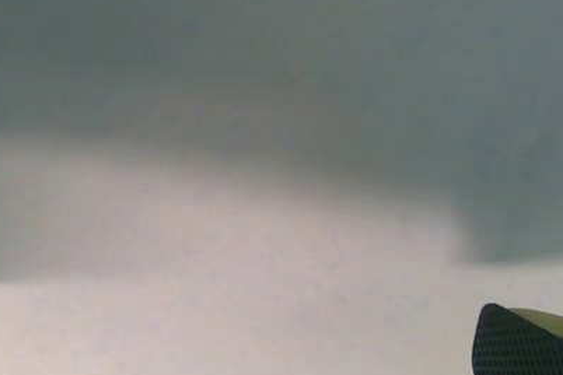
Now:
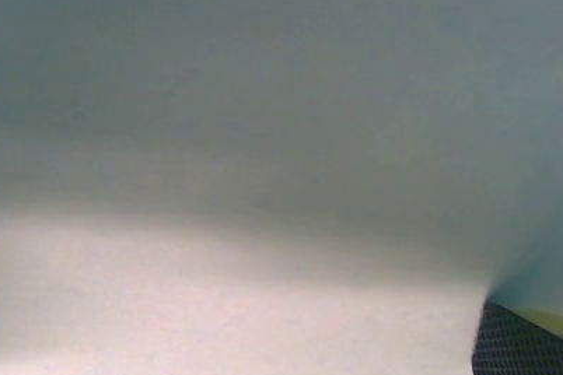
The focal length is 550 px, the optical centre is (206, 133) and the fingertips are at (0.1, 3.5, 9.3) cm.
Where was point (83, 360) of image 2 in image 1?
[94, 326]
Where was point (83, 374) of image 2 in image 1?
[93, 339]
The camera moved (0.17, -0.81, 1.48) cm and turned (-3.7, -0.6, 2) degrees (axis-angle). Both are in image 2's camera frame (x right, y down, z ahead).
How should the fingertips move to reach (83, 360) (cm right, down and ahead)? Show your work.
In image 1: (94, 326)
Lens distortion: small
Corrected for the turn = (94, 326) rotated by (3.7, 0.6, -2) degrees = (108, 290)
Parallax in y = 290 - 360 = -70 px
Pixels from centre = 290 - 133 = 157 px
Depth = (focal length × move down - pixels from centre × move ahead) / parallax = (550 × (-0.81) - 157 × 1.48) / (-70) = (-445.5 - 232.36) / (-70) = -677.86 / (-70) = 9.7 cm
Right of the camera = (x - centre x) × depth / focal length = (83 - 206) × 9.7 / 550 = -2.2 cm
Down from the camera = (y - centre y) × depth / focal length = (360 - 133) × 9.7 / 550 = 4.0 cm
From the fingertips = (right, down, depth) - fingertips = (-2.2, 4.0, 9.7) - (0.1, 3.5, 9.3) = (-2.3, 0.5, 0.4) cm
Between the fingers? maybe
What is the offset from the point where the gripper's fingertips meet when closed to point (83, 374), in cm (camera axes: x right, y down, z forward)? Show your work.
In image 1: (93, 339)
Lens distortion: small
Corrected for the turn = (93, 339) rotated by (3.7, 0.6, -2) degrees = (108, 303)
Parallax in y = 303 - 374 = -71 px
Pixels from centre = 303 - 133 = 170 px
Depth = (focal length × move down - pixels from centre × move ahead) / parallax = (550 × (-0.81) - 170 × 1.48) / (-71) = (-445.5 - 251.6) / (-71) = -697.1 / (-71) = 9.8 cm
Right of the camera = (x - centre x) × depth / focal length = (83 - 206) × 9.8 / 550 = -2.2 cm
Down from the camera = (y - centre y) × depth / focal length = (374 - 133) × 9.8 / 550 = 4.3 cm
From the fingertips = (right, down, depth) - fingertips = (-2.2, 4.3, 9.8) - (0.1, 3.5, 9.3) = (-2.3, 0.8, 0.5) cm
Between the fingers? maybe
